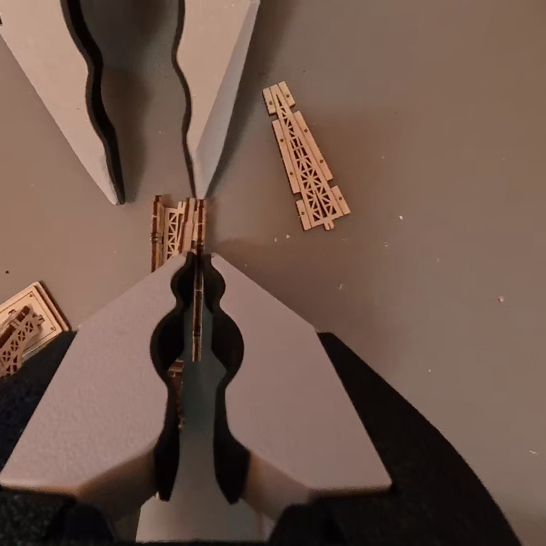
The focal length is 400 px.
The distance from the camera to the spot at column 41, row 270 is 154mm.
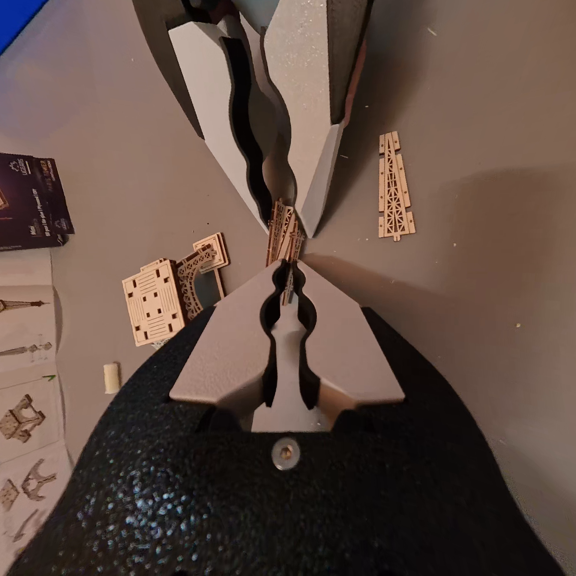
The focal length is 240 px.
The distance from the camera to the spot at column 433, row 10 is 132mm.
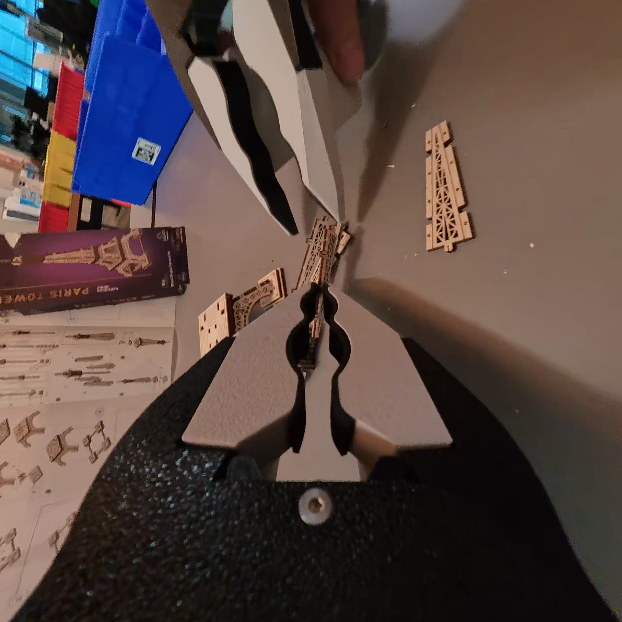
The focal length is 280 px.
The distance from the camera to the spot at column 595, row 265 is 89mm.
